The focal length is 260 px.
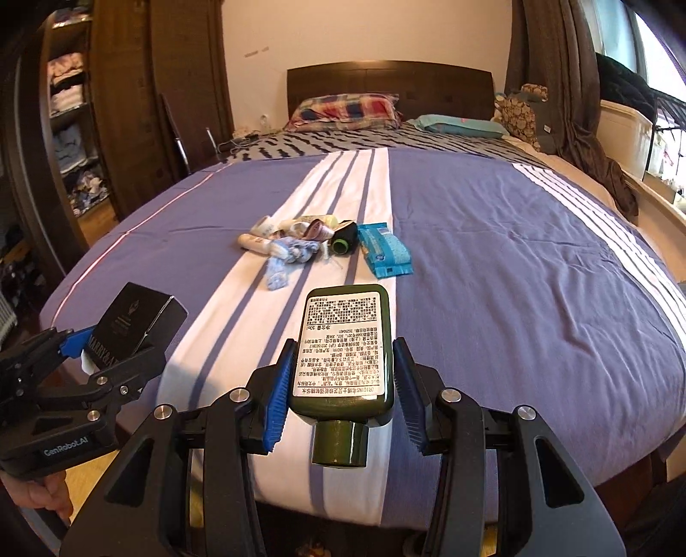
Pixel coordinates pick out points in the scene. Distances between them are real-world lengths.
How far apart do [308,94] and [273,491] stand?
2050 millimetres

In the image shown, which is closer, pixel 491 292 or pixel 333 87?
pixel 491 292

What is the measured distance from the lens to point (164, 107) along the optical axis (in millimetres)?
1055

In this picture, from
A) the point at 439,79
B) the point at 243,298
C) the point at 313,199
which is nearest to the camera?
the point at 243,298

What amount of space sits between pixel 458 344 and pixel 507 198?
1.414ft

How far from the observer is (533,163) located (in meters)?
0.79

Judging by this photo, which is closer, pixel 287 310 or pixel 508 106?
pixel 287 310

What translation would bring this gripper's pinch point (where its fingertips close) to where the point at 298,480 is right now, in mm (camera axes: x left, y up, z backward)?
(31, -101, -14)

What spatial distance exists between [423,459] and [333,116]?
1.60 m

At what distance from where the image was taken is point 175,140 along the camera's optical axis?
1.20 meters

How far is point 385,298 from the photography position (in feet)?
0.38

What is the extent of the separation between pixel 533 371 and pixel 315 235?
0.27 meters

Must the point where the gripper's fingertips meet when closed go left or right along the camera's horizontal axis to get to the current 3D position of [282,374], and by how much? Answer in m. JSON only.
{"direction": "left", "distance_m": 0.022}

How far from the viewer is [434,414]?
0.219 ft

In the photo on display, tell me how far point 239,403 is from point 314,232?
10.11 inches

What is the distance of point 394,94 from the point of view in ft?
4.73

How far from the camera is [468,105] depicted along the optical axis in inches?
53.86

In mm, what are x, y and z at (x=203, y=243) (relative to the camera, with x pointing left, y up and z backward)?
(223, 63, -381)

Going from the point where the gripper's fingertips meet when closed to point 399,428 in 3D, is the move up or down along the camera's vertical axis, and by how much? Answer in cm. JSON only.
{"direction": "down", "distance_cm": 5.9}

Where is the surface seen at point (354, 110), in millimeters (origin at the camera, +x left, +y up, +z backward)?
(-67, 980, -1277)

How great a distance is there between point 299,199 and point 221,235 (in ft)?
0.55

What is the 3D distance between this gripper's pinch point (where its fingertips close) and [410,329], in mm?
97

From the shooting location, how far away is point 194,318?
0.809ft

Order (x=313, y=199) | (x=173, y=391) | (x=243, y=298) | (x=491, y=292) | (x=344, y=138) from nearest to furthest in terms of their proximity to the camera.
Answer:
(x=173, y=391)
(x=491, y=292)
(x=243, y=298)
(x=313, y=199)
(x=344, y=138)

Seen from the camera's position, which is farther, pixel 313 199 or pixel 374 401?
pixel 313 199

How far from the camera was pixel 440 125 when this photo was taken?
3.949 feet

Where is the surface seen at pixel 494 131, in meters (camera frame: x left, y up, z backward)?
(-0.881, 0.875, -1.161)
